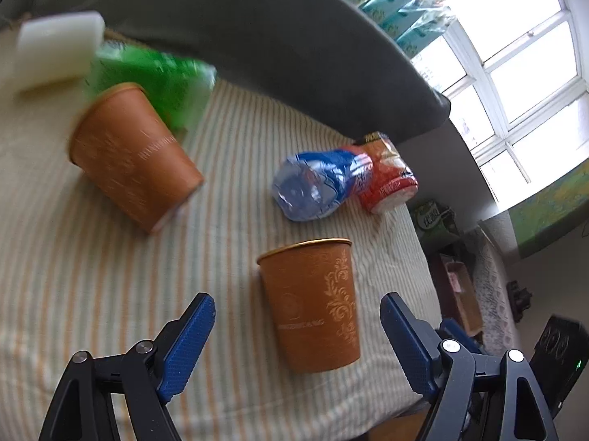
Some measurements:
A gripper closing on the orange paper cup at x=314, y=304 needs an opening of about 58 millimeters.
